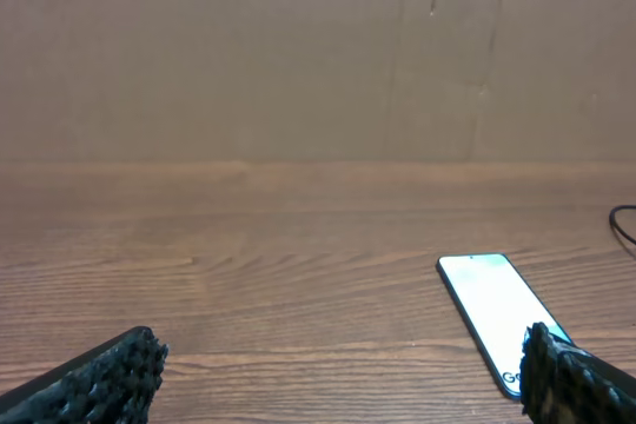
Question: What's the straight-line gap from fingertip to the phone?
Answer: The fingertips are 282 millimeters from the phone.

